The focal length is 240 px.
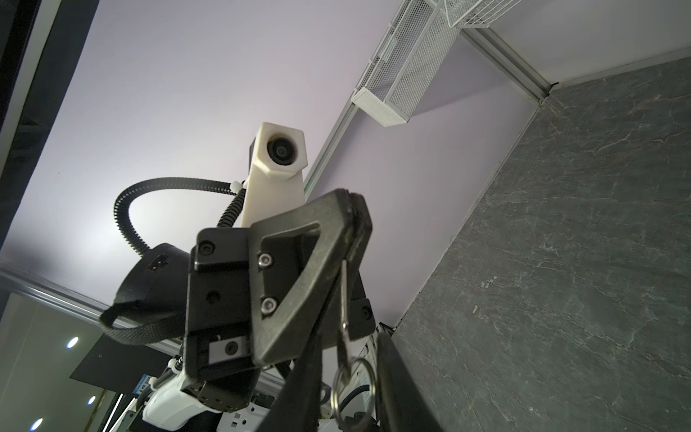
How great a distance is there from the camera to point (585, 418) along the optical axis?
0.898 feet

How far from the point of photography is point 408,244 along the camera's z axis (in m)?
0.678

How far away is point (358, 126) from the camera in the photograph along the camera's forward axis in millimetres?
600

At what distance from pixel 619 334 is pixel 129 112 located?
0.923 m

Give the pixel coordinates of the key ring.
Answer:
(353, 385)

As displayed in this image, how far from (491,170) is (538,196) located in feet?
0.696

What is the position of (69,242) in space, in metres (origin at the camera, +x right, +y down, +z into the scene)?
(-0.690, 0.080, 0.597)

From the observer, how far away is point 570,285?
1.138 ft

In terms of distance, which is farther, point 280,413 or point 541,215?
point 541,215

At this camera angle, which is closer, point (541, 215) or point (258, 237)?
point (258, 237)

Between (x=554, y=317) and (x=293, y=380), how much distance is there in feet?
1.403

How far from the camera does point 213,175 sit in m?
0.593

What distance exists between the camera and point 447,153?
0.637 metres

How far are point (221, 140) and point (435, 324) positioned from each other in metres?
0.634

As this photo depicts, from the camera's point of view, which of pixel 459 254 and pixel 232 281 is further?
pixel 459 254

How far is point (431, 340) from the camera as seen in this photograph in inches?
20.75

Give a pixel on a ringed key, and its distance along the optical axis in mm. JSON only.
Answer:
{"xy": [343, 299], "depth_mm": 97}

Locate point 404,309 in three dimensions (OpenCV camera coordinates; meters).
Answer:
(0.165, 0.282, 0.722)

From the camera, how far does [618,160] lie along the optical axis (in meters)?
0.368
